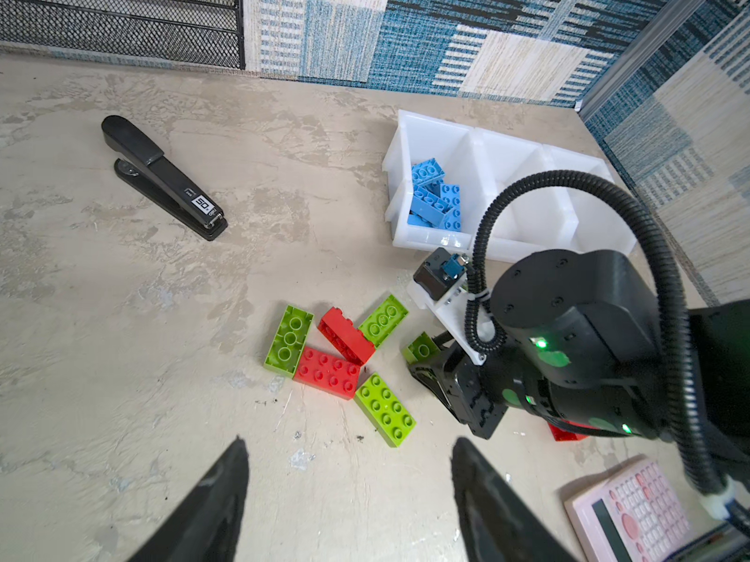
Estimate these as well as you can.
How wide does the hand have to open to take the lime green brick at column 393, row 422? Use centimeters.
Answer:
Looks like 3.4 cm.
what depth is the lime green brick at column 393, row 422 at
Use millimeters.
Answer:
The depth is 318 mm.
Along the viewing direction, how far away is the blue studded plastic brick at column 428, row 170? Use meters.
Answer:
Somewhere near 0.464 m.
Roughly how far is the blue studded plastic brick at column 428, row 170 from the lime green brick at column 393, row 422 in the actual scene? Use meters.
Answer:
roughly 0.325 m
